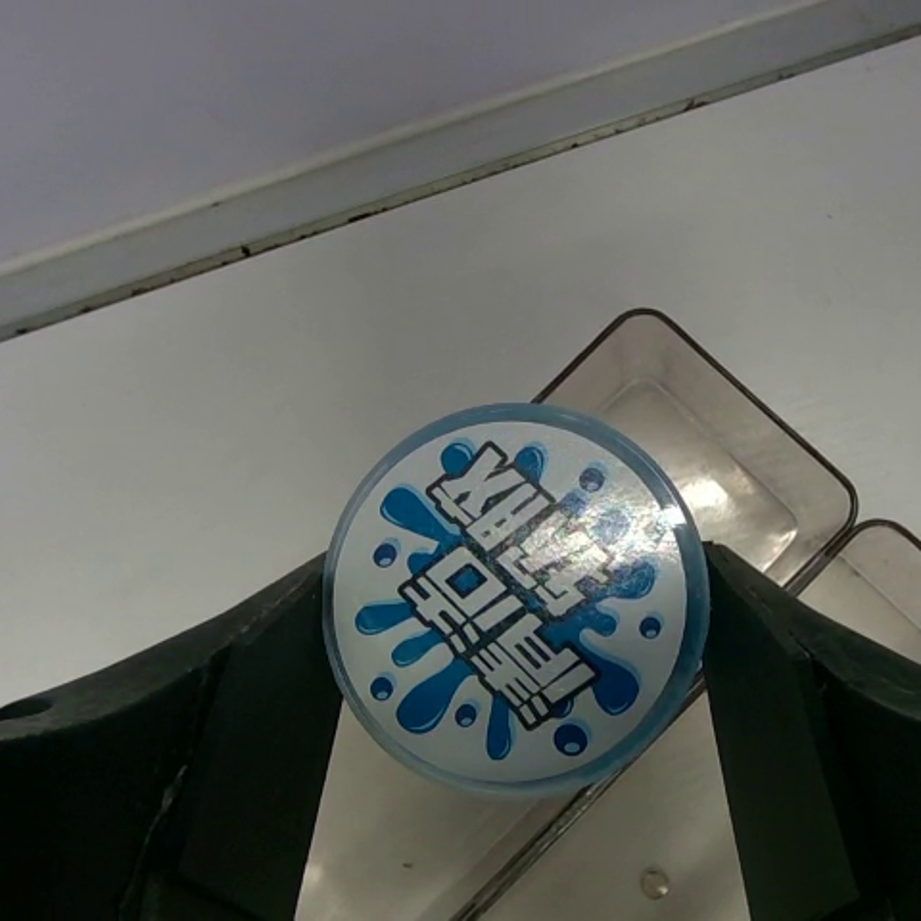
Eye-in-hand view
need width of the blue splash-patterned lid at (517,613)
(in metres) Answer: 0.057m.
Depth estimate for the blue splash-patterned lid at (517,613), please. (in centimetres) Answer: 11.2cm.
